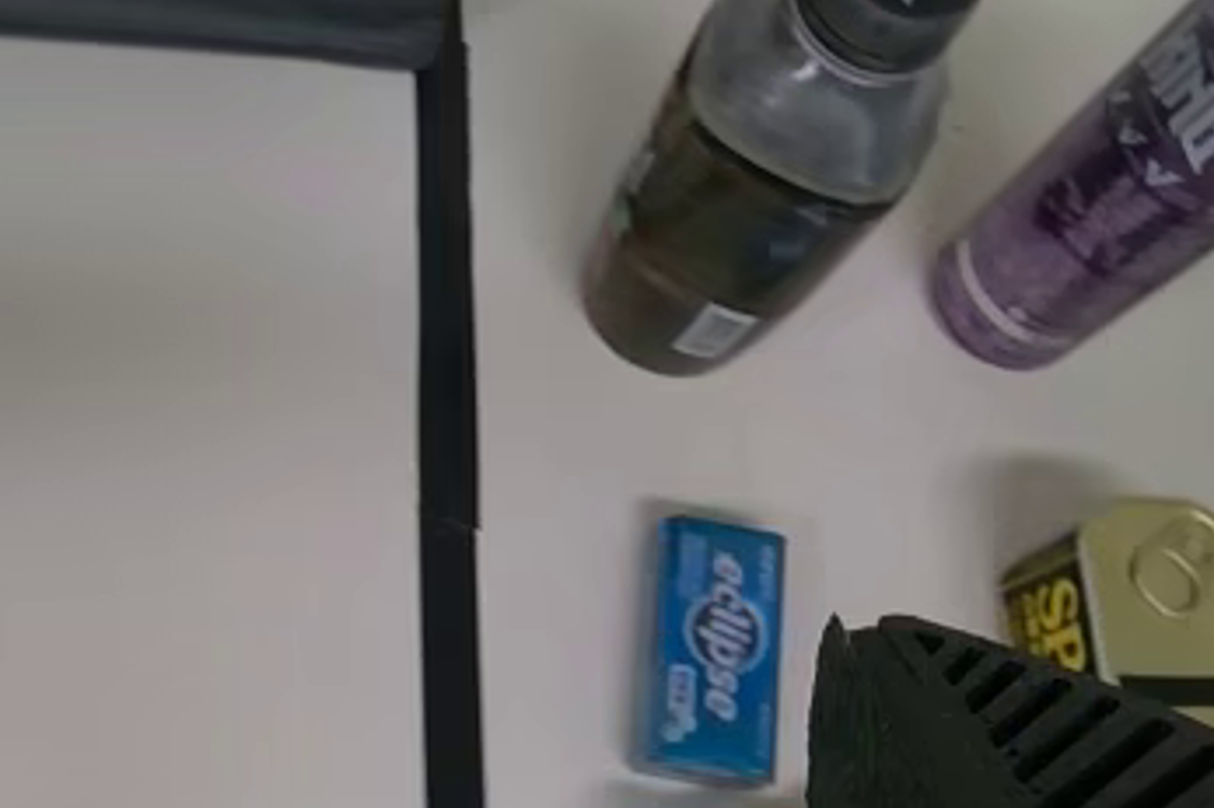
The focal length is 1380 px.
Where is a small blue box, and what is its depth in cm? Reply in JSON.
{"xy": [715, 648], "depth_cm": 41.1}
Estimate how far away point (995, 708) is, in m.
0.098
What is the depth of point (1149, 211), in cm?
39.1
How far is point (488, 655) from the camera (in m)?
0.418
